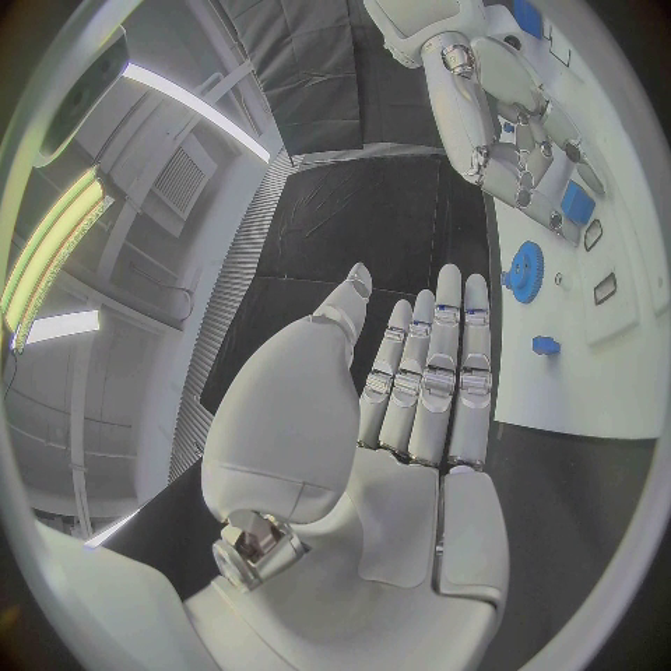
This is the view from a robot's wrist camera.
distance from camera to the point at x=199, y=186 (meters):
1.590
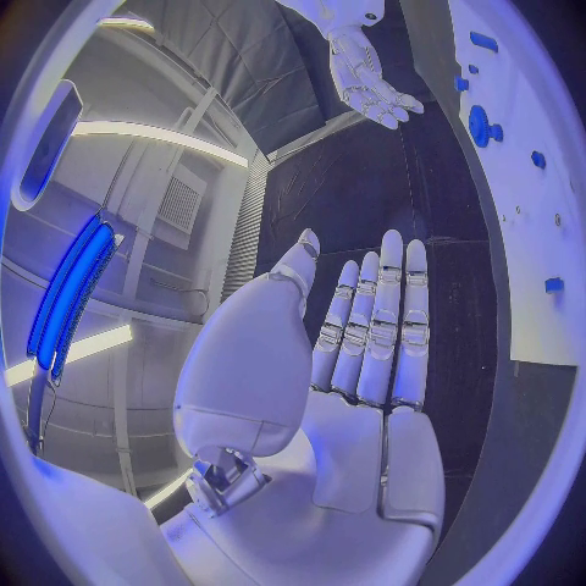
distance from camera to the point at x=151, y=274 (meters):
1.668
